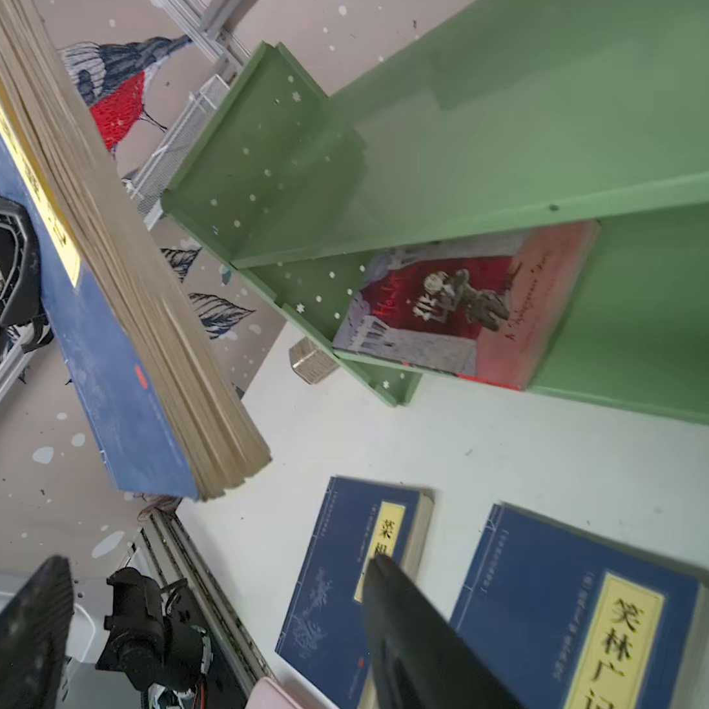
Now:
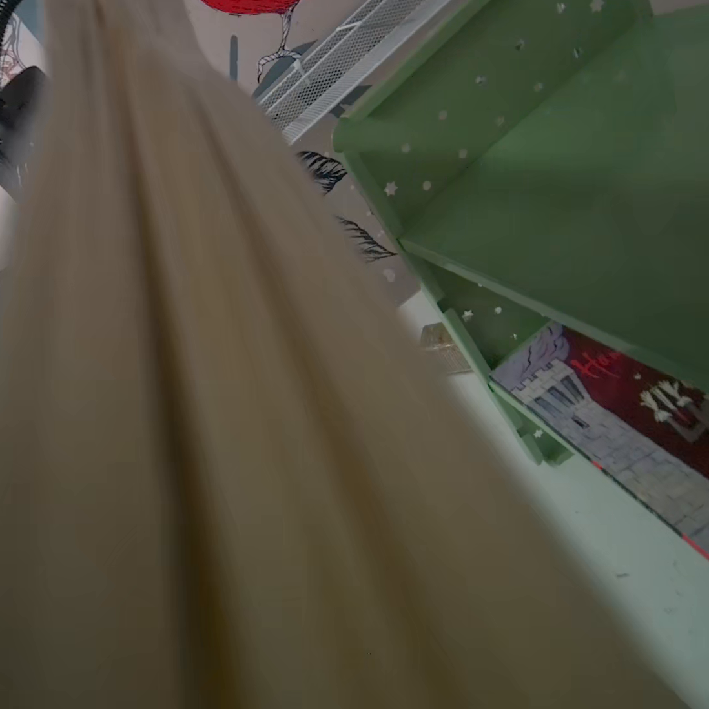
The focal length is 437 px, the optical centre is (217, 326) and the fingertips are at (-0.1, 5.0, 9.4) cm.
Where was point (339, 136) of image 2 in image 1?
[167, 201]
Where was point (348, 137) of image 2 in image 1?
[172, 201]
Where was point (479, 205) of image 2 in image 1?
[271, 220]
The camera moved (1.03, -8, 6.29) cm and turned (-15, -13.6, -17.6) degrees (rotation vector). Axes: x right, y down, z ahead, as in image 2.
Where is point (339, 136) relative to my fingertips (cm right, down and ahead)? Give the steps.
Match in image 1: (167, 201)
Lens distortion: small
Corrected for the turn = (167, 201) rotated by (15, 13.6, 17.6) degrees = (336, 69)
Shift in y = 69 - 136 = -67 px
Pixels from centre = 69 - 326 = -257 px
Depth = (focal length * move down - pixels from centre * move ahead) / shift = (437 * (-8) - (-257) * 6.29) / (-67) = (-3496 - (-1616.53)) / (-67) = -1879.47 / (-67) = 28.1 cm
Right of the camera ~ 7.9 cm
Down from the camera ~ -11.5 cm
Offset = (right, down, depth) - fingertips = (7.9, -11.5, 28.1) - (-0.1, 5.0, 9.4) = (8.0, -16.5, 18.7) cm
Would closing now pinch that exact spot? no
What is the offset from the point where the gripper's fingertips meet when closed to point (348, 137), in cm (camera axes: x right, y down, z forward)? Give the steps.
Match in image 1: (172, 201)
Lens distortion: small
Corrected for the turn = (172, 201) rotated by (15, 13.6, 17.6) degrees = (341, 70)
Shift in y = 70 - 137 = -67 px
Pixels from centre = 70 - 326 = -256 px
Depth = (focal length * move down - pixels from centre * move ahead) / shift = (437 * (-8) - (-256) * 6.29) / (-67) = (-3496 - (-1610.24)) / (-67) = -1885.76 / (-67) = 28.1 cm
Right of the camera ~ 8.5 cm
Down from the camera ~ -11.5 cm
Offset = (right, down, depth) - fingertips = (8.5, -11.5, 28.1) - (-0.1, 5.0, 9.4) = (8.6, -16.5, 18.7) cm
Would closing now pinch that exact spot? no
